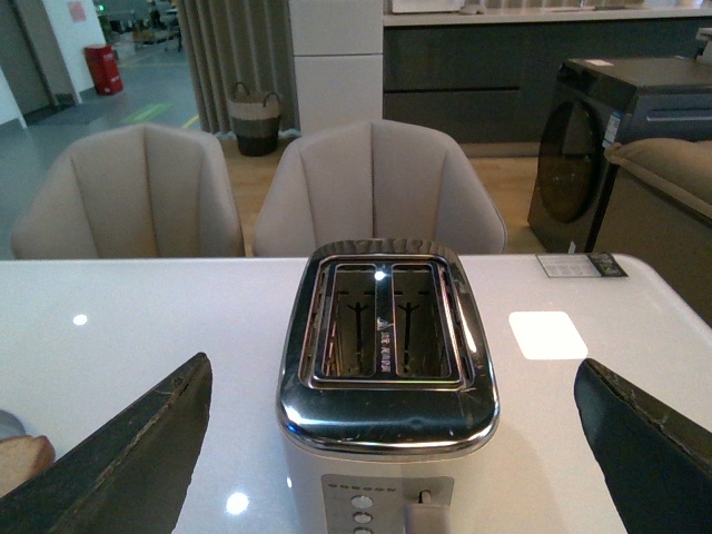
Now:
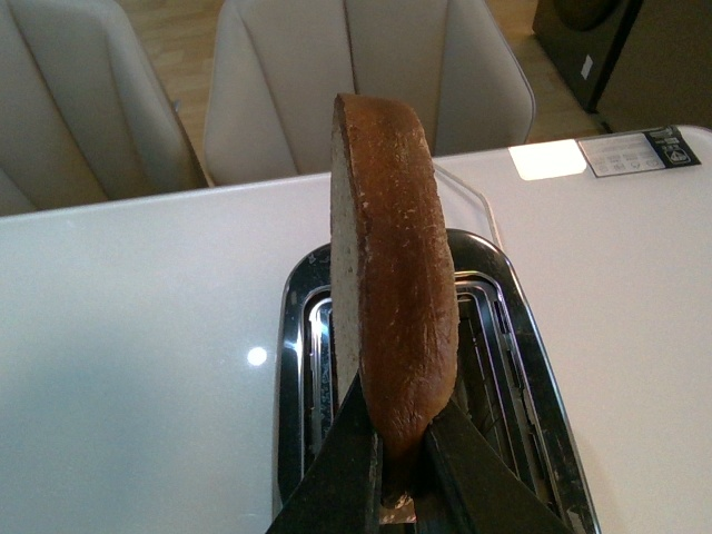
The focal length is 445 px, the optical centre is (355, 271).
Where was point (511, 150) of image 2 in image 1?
[487, 256]
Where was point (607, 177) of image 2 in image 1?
[557, 278]
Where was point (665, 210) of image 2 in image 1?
[601, 302]
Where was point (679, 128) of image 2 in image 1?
[613, 255]
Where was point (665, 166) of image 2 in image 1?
[601, 275]
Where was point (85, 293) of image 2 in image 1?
[142, 310]
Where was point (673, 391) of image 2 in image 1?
hidden
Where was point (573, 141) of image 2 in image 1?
[534, 256]
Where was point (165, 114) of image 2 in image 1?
[230, 208]
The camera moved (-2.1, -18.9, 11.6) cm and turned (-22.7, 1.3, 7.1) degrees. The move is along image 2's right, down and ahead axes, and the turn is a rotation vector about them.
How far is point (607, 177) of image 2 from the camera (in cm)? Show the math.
Match in image 1: (557, 278)
Lens distortion: small
With the camera's turn undone = (557, 278) rotated by (22.7, -1.3, -7.1) degrees = (550, 67)
Disparity in y = 67 - 177 = -110 px
Pixels from centre = 67 - 271 = -204 px
Depth = (focal length * move down - pixels from centre * move ahead) / disparity = (445 * (-18.9) - (-204) * 11.6) / (-110) = (-8410.5 - (-2366.4)) / (-110) = -6044.1 / (-110) = 54.9 cm
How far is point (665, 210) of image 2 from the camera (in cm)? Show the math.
Match in image 1: (601, 302)
Lens distortion: small
With the camera's turn undone = (601, 302) rotated by (22.7, -1.3, -7.1) degrees = (595, 89)
Disparity in y = 89 - 210 = -121 px
Pixels from centre = 89 - 271 = -182 px
Depth = (focal length * move down - pixels from centre * move ahead) / disparity = (445 * (-18.9) - (-182) * 11.6) / (-121) = (-8410.5 - (-2111.2)) / (-121) = -6299.3 / (-121) = 52.1 cm
